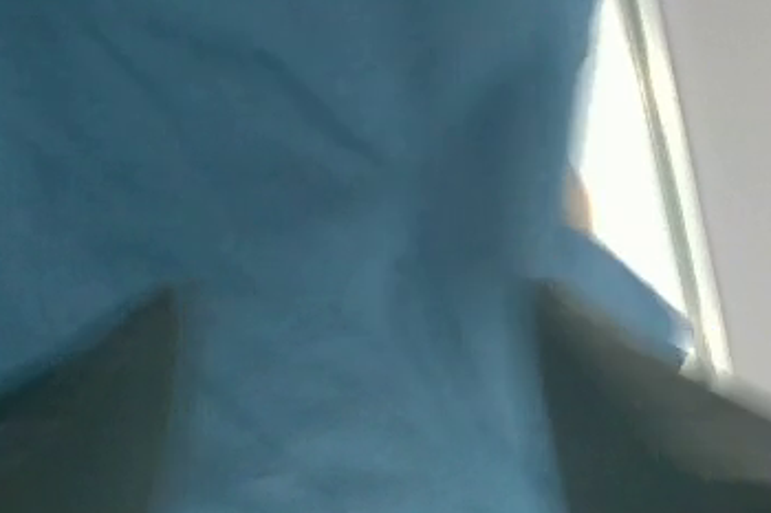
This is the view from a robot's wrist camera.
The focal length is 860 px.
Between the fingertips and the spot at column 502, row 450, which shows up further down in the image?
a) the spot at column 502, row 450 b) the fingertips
a
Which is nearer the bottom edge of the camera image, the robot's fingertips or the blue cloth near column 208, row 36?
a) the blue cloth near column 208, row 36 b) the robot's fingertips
b
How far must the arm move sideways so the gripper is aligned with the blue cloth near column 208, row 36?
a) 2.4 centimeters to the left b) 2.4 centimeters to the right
a
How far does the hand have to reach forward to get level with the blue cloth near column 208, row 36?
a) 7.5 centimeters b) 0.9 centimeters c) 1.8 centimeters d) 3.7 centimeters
d
